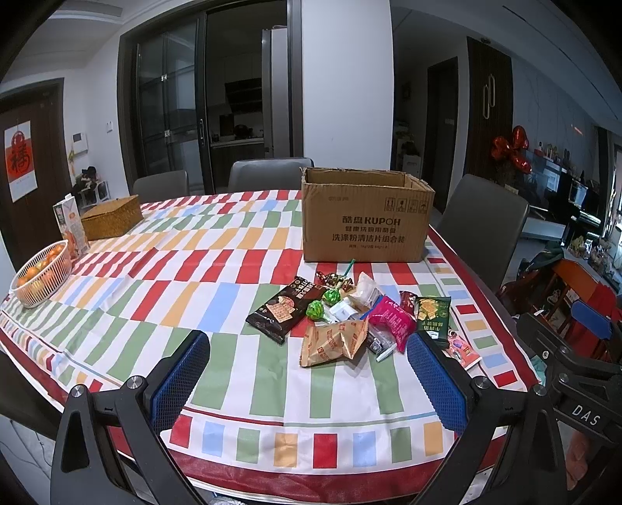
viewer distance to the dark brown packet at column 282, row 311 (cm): 32.4
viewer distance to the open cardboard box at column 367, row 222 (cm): 39.7
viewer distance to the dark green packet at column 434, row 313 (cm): 29.9
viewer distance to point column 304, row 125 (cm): 137.0
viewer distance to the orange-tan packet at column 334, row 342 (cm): 26.2
